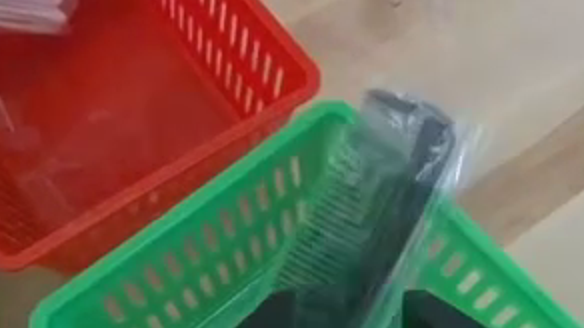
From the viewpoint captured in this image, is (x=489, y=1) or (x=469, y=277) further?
(x=489, y=1)

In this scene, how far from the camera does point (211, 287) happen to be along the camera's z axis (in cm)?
21.7

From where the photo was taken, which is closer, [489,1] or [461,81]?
[461,81]

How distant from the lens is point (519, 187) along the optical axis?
0.839 feet

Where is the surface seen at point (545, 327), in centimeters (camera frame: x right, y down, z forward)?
(7.1, 4.6, 17.8)

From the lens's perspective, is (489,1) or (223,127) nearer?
(223,127)

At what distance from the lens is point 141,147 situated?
257 millimetres

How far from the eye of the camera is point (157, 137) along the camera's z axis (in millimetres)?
259

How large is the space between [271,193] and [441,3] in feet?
0.475

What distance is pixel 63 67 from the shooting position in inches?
10.79

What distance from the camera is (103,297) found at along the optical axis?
180 millimetres

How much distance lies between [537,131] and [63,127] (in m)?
0.193

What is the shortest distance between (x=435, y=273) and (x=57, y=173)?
0.148m

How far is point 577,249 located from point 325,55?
13.0cm

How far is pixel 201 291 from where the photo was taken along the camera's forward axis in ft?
0.703

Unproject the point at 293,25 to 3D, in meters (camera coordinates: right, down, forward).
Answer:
(0.001, -0.061, 0.292)

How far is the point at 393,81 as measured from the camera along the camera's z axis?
279mm
